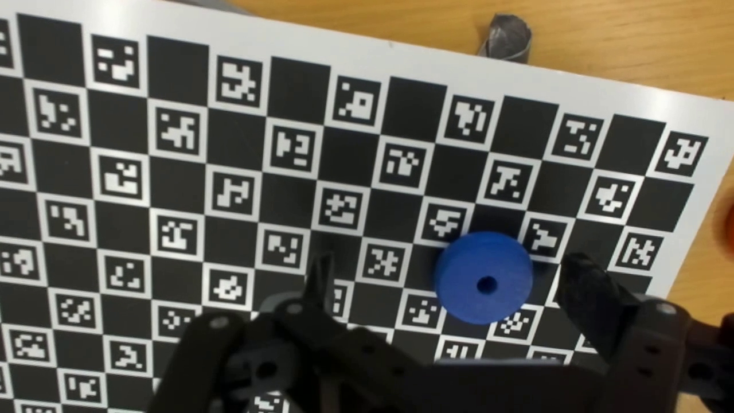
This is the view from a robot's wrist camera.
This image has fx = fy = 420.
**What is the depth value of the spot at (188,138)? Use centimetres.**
14.7cm.

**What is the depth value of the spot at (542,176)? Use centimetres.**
15.5cm.

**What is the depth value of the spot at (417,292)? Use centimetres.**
17.2cm.

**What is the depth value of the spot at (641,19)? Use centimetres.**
15.8cm.

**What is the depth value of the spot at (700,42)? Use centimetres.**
16.1cm.

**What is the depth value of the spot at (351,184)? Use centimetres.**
15.5cm.

